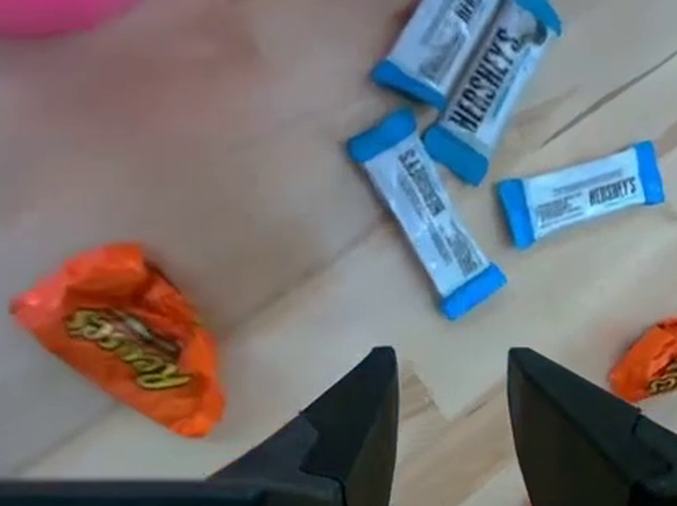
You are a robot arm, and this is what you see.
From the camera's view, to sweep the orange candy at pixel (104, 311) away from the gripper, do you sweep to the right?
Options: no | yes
no
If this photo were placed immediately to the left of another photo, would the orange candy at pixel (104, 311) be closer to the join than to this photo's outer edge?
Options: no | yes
no
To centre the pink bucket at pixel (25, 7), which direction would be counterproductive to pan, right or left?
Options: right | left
right
